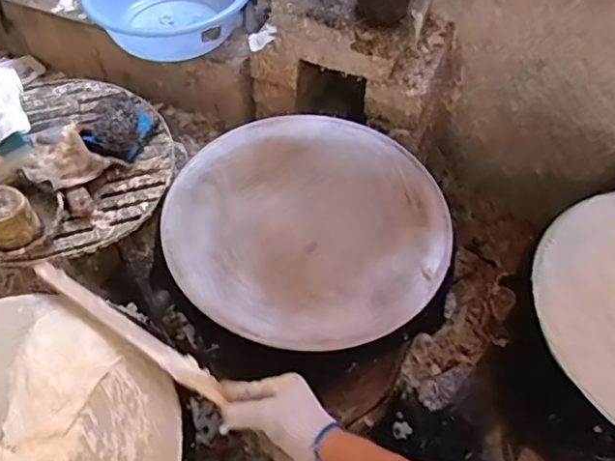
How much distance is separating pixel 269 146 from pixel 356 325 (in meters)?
0.32

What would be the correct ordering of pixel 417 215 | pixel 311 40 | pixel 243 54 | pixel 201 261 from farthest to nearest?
pixel 243 54, pixel 311 40, pixel 417 215, pixel 201 261

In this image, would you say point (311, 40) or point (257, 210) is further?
point (311, 40)

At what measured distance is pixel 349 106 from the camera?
1461mm

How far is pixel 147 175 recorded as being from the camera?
0.90 meters

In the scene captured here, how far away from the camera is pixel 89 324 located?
26.88 inches

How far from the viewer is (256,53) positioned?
117.8cm

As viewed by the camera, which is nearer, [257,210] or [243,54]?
[257,210]

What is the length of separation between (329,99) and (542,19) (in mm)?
530

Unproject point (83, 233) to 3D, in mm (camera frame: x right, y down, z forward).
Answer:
(-335, 4, 824)

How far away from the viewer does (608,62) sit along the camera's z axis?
119.7 cm

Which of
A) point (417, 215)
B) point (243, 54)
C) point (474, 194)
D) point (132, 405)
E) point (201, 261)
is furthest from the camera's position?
point (474, 194)

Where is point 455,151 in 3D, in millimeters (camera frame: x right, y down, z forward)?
(371, -203, 1469)

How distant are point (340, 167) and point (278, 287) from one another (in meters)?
0.22

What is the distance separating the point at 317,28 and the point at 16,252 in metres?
0.64

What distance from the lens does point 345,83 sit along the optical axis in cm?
141.3

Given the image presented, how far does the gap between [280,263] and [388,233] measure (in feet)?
0.51

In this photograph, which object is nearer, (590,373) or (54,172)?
(590,373)

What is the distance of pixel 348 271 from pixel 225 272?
161 millimetres

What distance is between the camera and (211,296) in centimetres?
71.7

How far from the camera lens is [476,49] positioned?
4.238ft

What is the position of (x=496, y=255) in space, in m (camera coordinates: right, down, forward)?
(0.491, 0.063, 1.548)

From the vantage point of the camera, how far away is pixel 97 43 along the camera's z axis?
1.35 meters
